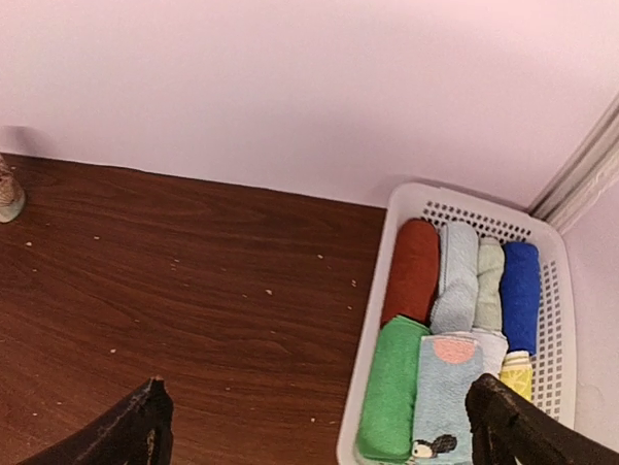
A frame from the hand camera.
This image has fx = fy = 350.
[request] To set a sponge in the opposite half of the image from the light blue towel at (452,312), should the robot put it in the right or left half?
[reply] left
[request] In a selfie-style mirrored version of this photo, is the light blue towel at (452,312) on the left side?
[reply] yes
